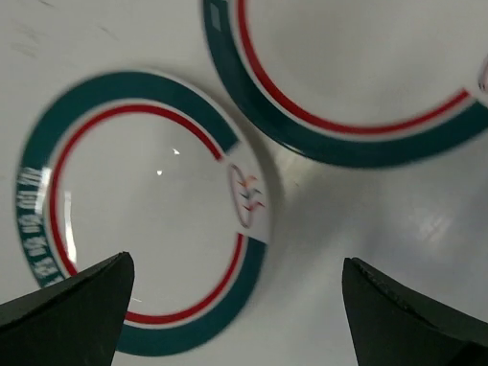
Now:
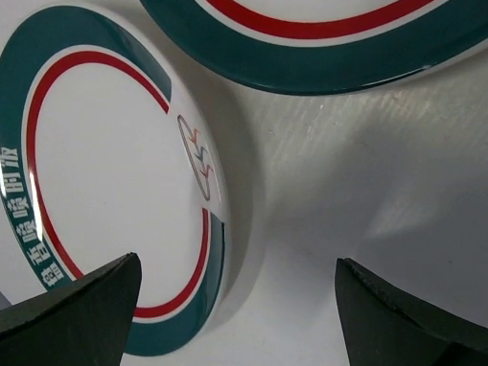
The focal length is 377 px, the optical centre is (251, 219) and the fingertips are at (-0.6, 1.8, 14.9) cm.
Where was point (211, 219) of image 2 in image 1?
[248, 242]
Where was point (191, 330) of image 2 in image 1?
[206, 334]
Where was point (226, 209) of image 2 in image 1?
[269, 235]
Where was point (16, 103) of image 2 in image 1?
[55, 133]
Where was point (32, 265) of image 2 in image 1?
[35, 278]
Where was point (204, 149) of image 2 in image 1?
[258, 191]
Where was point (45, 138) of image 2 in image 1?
[78, 165]
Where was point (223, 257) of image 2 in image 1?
[258, 274]
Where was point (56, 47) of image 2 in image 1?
[114, 96]
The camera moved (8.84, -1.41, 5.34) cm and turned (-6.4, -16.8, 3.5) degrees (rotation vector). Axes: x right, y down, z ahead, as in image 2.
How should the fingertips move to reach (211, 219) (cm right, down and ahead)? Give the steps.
In image 1: (248, 242)
Lens distortion: small
Corrected for the turn = (248, 242) rotated by (6.4, 16.8, -3.5) degrees = (362, 196)
Shift in x = 362 - 211 = 151 px
Pixels from centre = 362 - 251 = 111 px
Depth = (focal length * move right - pixels from centre * move ahead) / shift = (377 * 8.84 - 111 * 5.34) / 151 = (3332.68 - 592.74) / 151 = 2739.94 / 151 = 18.1 cm
Right of the camera = (x - centre x) * depth / focal length = (211 - 251) * 18.1 / 377 = -1.9 cm
Down from the camera = (y - centre y) * depth / focal length = (219 - 219) * 18.1 / 377 = 0.0 cm
Offset = (right, down, depth) - fingertips = (-1.9, 0.0, 18.1) - (-0.6, 1.8, 14.9) = (-1.3, -1.8, 3.2) cm
Would the fingertips close on that exact spot? no
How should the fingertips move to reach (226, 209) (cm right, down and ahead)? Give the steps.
In image 1: (269, 235)
Lens distortion: small
Corrected for the turn = (269, 235) rotated by (6.4, 16.8, -3.5) degrees = (385, 187)
Shift in x = 385 - 226 = 159 px
Pixels from centre = 385 - 251 = 134 px
Depth = (focal length * move right - pixels from centre * move ahead) / shift = (377 * 8.84 - 134 * 5.34) / 159 = (3332.68 - 715.56) / 159 = 2617.12 / 159 = 16.5 cm
Right of the camera = (x - centre x) * depth / focal length = (226 - 251) * 16.5 / 377 = -1.1 cm
Down from the camera = (y - centre y) * depth / focal length = (209 - 219) * 16.5 / 377 = -0.4 cm
Offset = (right, down, depth) - fingertips = (-1.1, -0.4, 16.5) - (-0.6, 1.8, 14.9) = (-0.5, -2.2, 1.6) cm
Would the fingertips close on that exact spot? no
